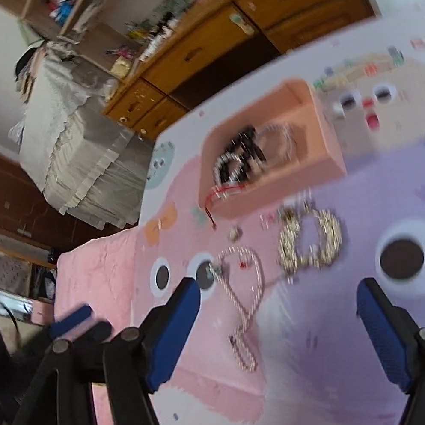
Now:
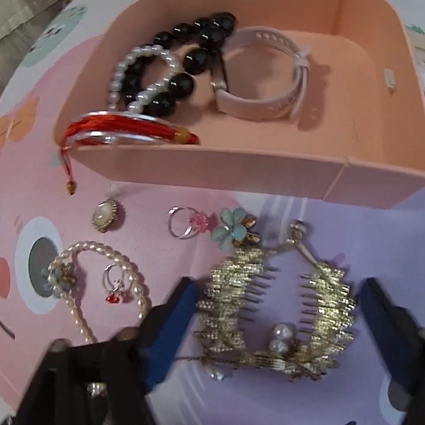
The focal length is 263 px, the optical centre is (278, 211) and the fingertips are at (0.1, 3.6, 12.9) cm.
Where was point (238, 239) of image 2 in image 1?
[285, 217]
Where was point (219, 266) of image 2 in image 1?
[281, 233]
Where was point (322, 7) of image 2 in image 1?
[285, 97]
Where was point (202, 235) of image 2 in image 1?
[274, 223]
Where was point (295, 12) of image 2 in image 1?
[278, 105]
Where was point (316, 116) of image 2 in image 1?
[304, 152]
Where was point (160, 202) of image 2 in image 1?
[255, 218]
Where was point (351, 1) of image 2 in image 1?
[294, 87]
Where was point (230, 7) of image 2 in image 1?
[248, 120]
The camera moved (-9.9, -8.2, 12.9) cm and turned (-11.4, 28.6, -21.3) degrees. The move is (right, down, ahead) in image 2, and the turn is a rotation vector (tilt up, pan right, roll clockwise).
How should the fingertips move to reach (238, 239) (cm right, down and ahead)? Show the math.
Match in image 1: (285, 217)
Lens distortion: small
Without the rotation = (285, 217) rotated by (11.4, -28.6, 21.3) degrees = (153, 137)
Shift in y = 137 - 239 = -102 px
Pixels from centre = 137 - 211 = -74 px
Depth = (focal length * move down - pixels from centre * move ahead) / shift = (263 * (-8.2) - (-74) * 12.9) / (-102) = (-2156.6 - (-954.6)) / (-102) = -1202 / (-102) = 11.8 cm
Right of the camera = (x - centre x) * depth / focal length = (238 - 278) * 11.8 / 263 = -1.8 cm
Down from the camera = (y - centre y) * depth / focal length = (239 - 211) * 11.8 / 263 = 1.3 cm
Offset = (right, down, depth) - fingertips = (-1.8, 1.3, 11.8) - (0.1, 3.6, 12.9) = (-1.9, -2.3, -1.1) cm
Is that point where the fingertips would close? no
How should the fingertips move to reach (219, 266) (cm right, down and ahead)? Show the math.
Match in image 1: (281, 233)
Lens distortion: small
Without the rotation = (281, 233) rotated by (11.4, -28.6, 21.3) degrees = (142, 152)
Shift in y = 152 - 266 = -114 px
Pixels from centre = 152 - 211 = -59 px
Depth = (focal length * move down - pixels from centre * move ahead) / shift = (263 * (-8.2) - (-59) * 12.9) / (-114) = (-2156.6 - (-761.1)) / (-114) = -1395.5 / (-114) = 12.2 cm
Right of the camera ≈ -2.9 cm
Down from the camera ≈ 2.7 cm
Offset = (right, down, depth) - fingertips = (-2.9, 2.7, 12.2) - (0.1, 3.6, 12.9) = (-3.0, -0.9, -0.7) cm
Is that point where the fingertips would close? maybe
